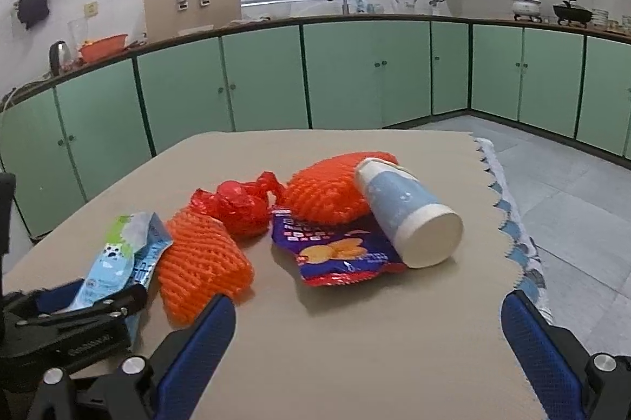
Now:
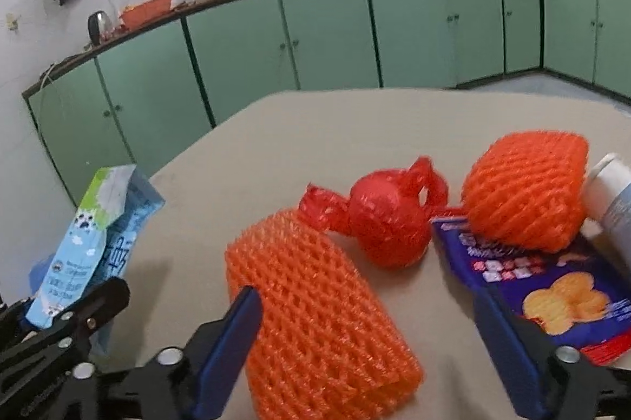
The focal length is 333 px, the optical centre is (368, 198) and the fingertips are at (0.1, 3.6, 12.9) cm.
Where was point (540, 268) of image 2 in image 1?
[330, 236]
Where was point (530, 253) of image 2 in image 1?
[326, 228]
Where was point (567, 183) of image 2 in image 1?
[345, 179]
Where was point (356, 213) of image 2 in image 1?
[217, 199]
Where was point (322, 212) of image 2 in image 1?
[204, 204]
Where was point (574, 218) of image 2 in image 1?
[355, 204]
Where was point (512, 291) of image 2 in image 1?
[300, 245]
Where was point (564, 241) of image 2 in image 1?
[339, 217]
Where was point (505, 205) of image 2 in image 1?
[302, 195]
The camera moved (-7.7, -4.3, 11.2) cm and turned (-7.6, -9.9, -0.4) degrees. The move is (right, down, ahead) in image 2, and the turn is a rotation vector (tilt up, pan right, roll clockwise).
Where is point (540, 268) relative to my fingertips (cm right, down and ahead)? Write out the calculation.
Match in image 1: (330, 236)
Lens distortion: too large to triangulate
Depth ≈ 15.8 cm
Right of the camera ≈ 9.2 cm
Down from the camera ≈ 3.8 cm
Offset = (right, down, depth) - fingertips = (9.2, 3.8, 15.8) - (0.1, 3.6, 12.9) = (9.1, 0.2, 2.9) cm
Between the fingers? no
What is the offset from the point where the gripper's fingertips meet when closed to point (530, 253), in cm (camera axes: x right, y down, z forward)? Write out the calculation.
Match in image 1: (326, 228)
Lens distortion: too large to triangulate
Depth ≈ 17.1 cm
Right of the camera ≈ 9.2 cm
Down from the camera ≈ 3.1 cm
Offset = (right, down, depth) - fingertips = (9.2, 3.1, 17.1) - (0.1, 3.6, 12.9) = (9.1, -0.5, 4.2) cm
Between the fingers? no
